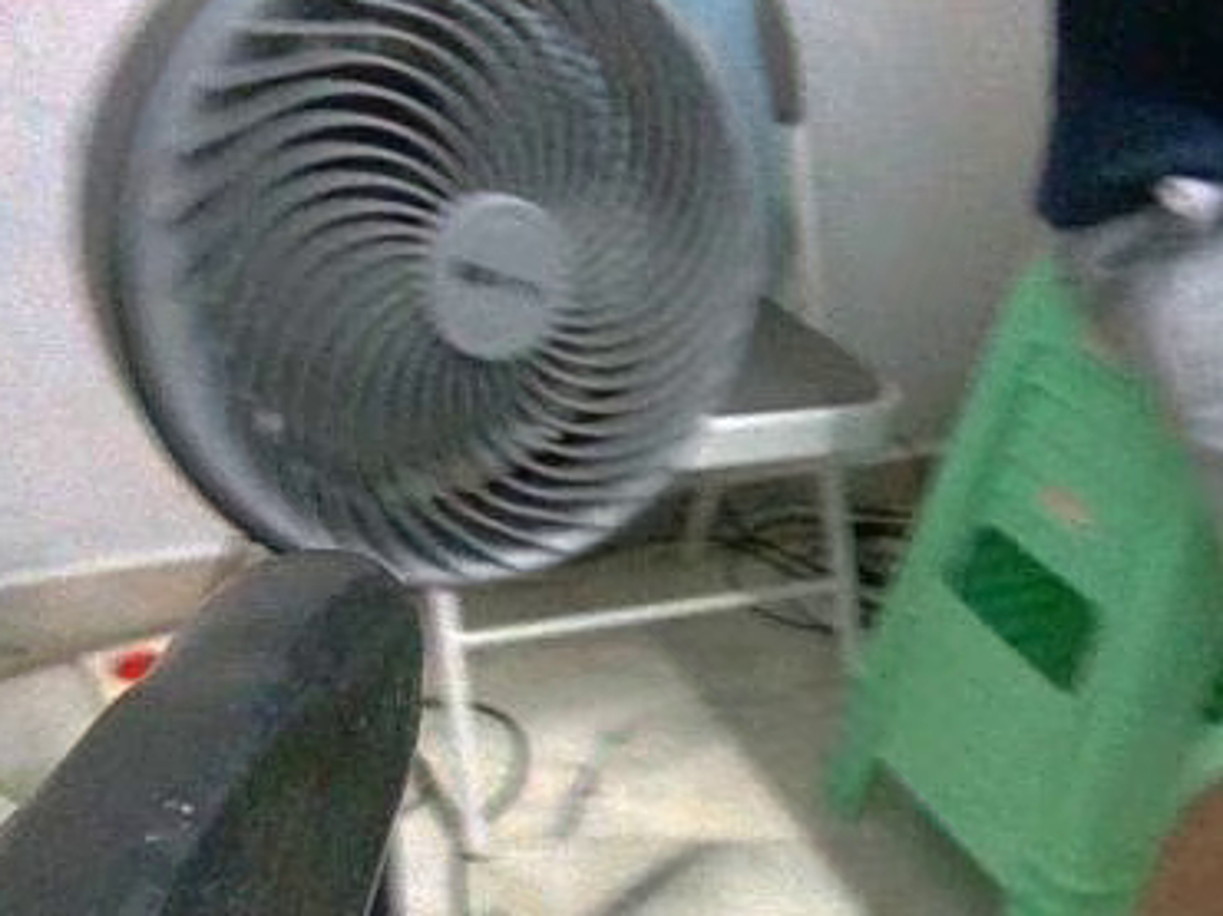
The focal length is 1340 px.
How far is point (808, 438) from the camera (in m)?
1.092
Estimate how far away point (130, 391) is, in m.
0.458
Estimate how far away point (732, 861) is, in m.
1.156
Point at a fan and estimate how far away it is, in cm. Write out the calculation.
Pixel: (428, 173)
Endpoints: (87, 227), (765, 166)
Size in pixels = sqrt((765 - 87)**2 + (227 - 166)**2) = 681 px
Real size ~ 25.8 cm
Depth = focal length * real size / size in pixels = 1340 * 25.8 / 681 = 50.8 cm
